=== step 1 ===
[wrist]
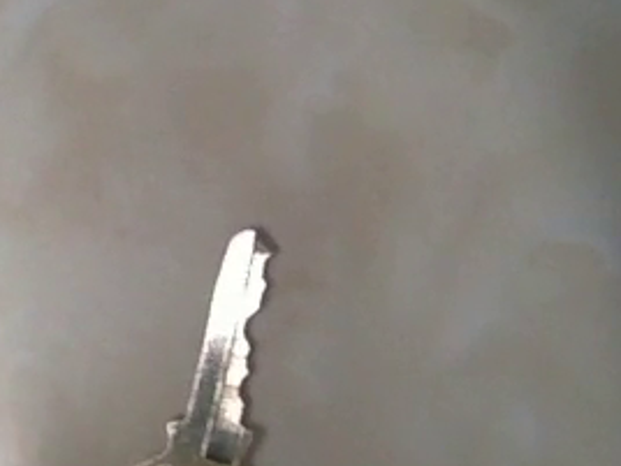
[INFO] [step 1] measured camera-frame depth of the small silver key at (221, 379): 95 mm.
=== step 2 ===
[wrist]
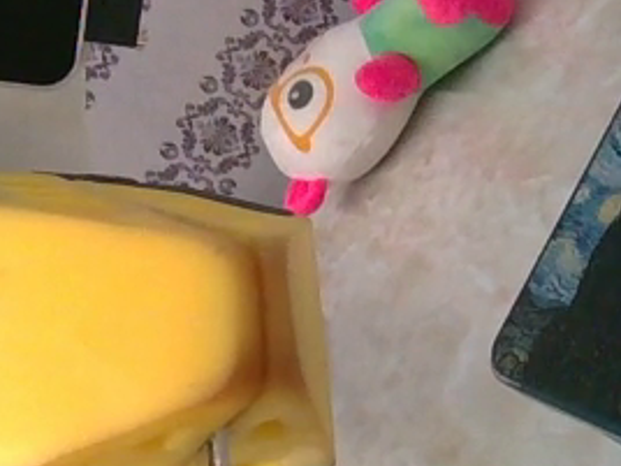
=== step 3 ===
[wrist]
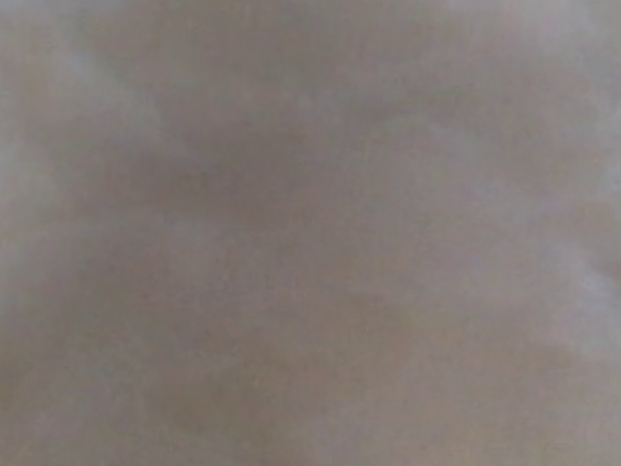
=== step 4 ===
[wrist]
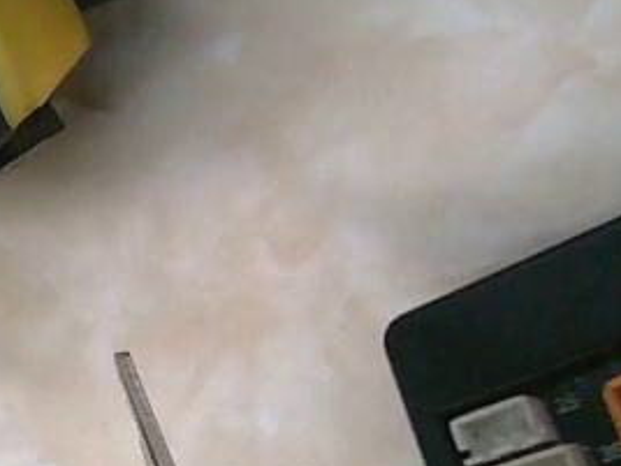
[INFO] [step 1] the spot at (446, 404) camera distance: 96 mm.
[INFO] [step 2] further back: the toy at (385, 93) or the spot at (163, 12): The spot at (163, 12).
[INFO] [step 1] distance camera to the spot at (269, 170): 95 mm.
